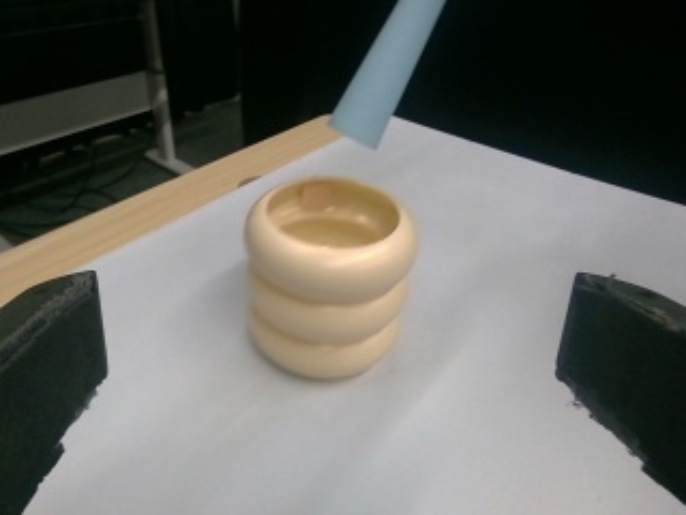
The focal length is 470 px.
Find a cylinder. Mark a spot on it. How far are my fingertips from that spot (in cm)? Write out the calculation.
Where the fingertips would meet: pixel (329, 288), depth ≈ 11.4 cm
Cylinder: pixel (335, 327), depth ≈ 26.3 cm
Forward = object depth − fingertip depth = 26.3 − 11.4 = 14.9 cm
Right of the fingertips ≈ 1.6 cm
Down from the fingertips ≈ 3.2 cm
Straight-line distance = √(forward² + right² + down²) = √(14.9² + 1.6² + 3.2²) = 15.3 cm
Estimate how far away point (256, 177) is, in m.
0.553
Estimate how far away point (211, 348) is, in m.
0.316
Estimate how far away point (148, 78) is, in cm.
176.2
